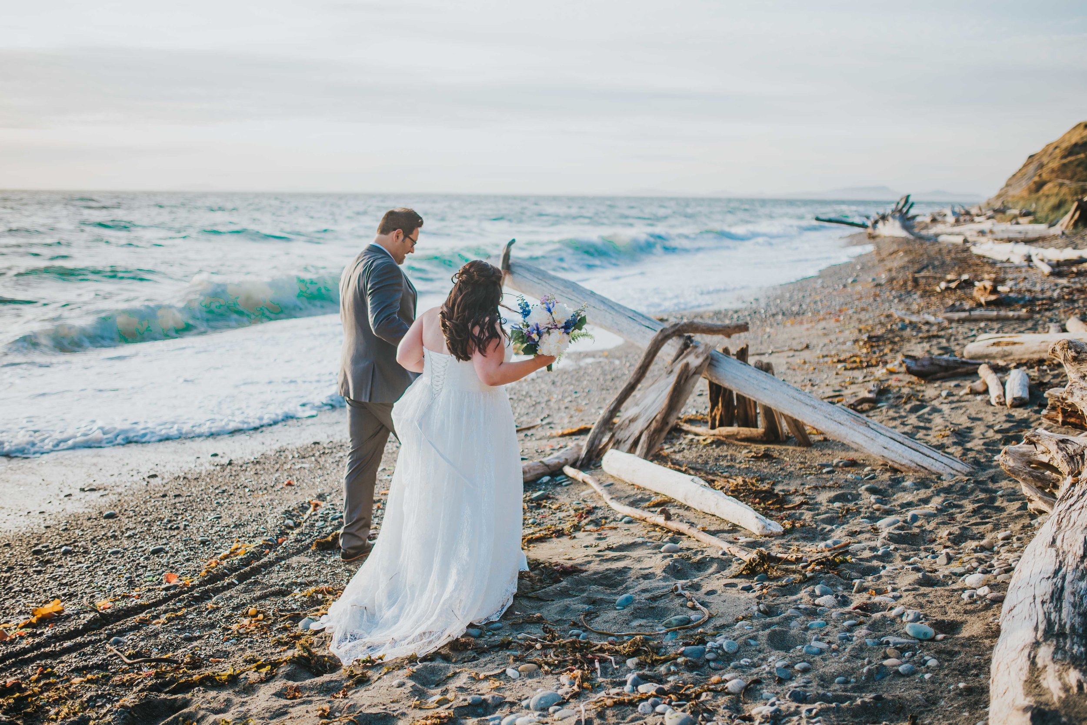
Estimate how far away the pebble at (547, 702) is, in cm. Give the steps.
Edge pixels: (530, 709), (559, 694)
True size ~ 14.2 cm
Apparent size = sqrt((559 - 530)**2 + (709 - 694)**2) = 33 px
Focal length ~ 690 px
Depth = focal length * true size / apparent size = 690 * 14.2 / 33 = 296.9 cm
